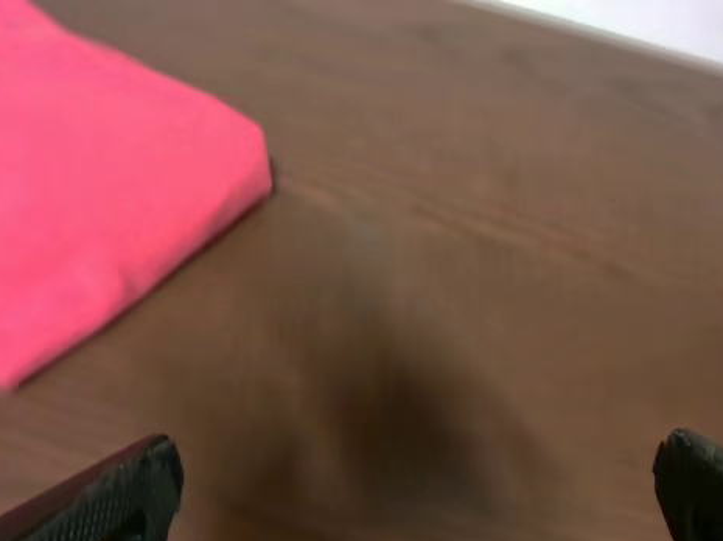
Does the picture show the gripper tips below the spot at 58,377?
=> Yes.
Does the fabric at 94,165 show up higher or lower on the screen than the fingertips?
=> Higher.
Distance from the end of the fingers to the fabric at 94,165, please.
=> Approx. 8.3 inches.
